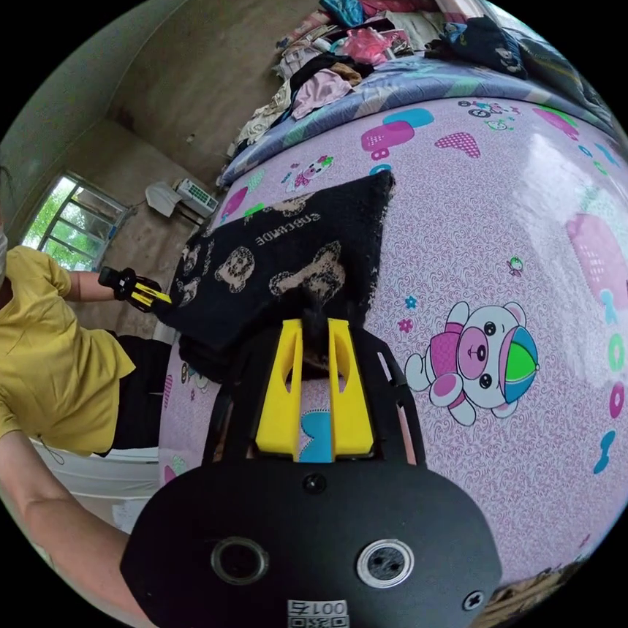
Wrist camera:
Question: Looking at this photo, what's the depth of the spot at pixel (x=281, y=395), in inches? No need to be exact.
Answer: 3in

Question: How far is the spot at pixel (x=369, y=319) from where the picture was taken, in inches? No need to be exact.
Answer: 9in

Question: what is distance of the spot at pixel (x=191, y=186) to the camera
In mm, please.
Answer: 2387mm

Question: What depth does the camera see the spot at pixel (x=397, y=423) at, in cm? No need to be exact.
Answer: 6cm

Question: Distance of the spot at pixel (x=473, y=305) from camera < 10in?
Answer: yes

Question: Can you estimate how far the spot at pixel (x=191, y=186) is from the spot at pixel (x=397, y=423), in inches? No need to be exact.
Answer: 138in

